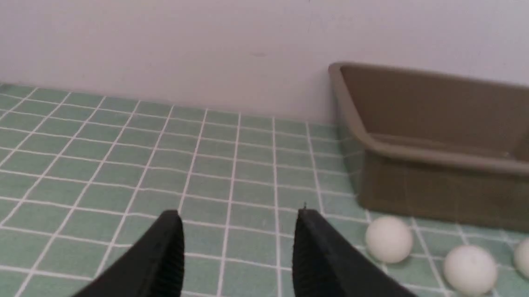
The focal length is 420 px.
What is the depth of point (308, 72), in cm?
55.0
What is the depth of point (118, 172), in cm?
44.1
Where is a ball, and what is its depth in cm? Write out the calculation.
Location: (389, 235)
Edges: (373, 256), (405, 224)
Size in the image = sqrt((405 - 373)^2 + (256 - 224)^2) = 45 px
Actual size: about 4.0 cm
Depth = focal length * actual size / size in the image = 420 * 4.0 / 45 = 37.3 cm
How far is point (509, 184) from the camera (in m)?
0.39
